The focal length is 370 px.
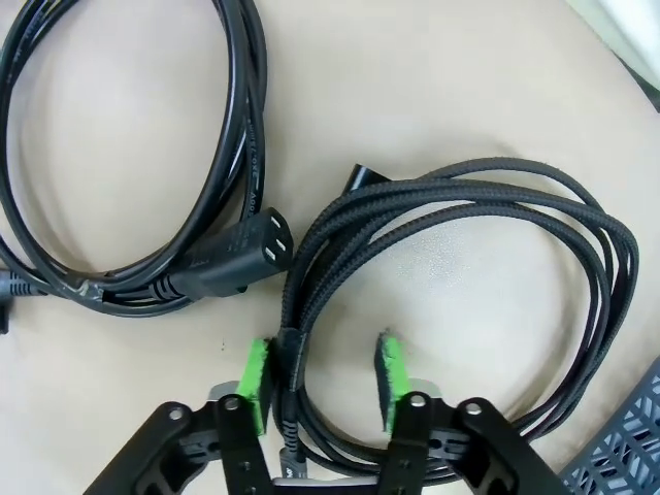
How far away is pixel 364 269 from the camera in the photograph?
0.15m

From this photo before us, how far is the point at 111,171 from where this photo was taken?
13.7 centimetres

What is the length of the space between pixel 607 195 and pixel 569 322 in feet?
0.22

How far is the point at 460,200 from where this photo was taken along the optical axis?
123 mm

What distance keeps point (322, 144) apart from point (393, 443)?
10.5 cm

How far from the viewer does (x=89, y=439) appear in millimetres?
176

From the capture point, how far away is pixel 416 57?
129 mm

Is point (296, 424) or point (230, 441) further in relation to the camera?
point (296, 424)

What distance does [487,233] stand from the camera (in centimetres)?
14.9

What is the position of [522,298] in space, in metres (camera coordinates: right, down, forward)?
(0.090, 0.020, 0.158)

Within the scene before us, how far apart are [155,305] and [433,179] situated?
0.12 meters

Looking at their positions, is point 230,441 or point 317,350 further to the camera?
point 317,350

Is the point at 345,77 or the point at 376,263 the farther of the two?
the point at 376,263

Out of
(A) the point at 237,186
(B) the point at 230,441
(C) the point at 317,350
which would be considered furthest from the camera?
(C) the point at 317,350

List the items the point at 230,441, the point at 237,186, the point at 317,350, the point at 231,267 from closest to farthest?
the point at 230,441 → the point at 231,267 → the point at 237,186 → the point at 317,350

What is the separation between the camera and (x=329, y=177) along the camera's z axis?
0.14m

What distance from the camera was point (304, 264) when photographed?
132 millimetres

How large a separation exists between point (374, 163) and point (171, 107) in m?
0.08

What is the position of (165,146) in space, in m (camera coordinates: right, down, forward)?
(-0.066, -0.043, 0.135)

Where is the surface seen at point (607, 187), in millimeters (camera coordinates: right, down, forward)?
(136, -33, 144)

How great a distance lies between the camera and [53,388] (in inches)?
6.52

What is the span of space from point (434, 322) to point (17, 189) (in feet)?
0.69

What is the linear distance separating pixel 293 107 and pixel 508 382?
0.545 feet
